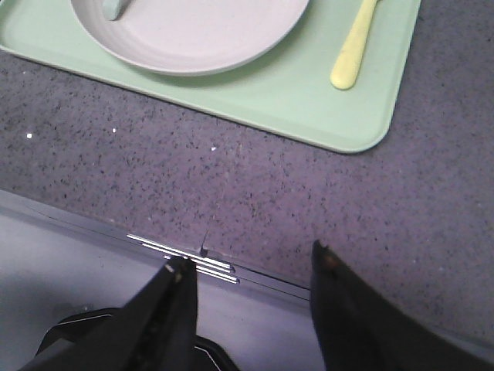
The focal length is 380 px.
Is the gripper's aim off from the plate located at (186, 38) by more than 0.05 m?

yes

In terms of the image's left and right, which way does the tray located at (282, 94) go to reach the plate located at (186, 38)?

left

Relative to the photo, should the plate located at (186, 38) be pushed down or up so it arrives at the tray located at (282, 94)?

down

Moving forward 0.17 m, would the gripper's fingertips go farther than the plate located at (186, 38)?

no

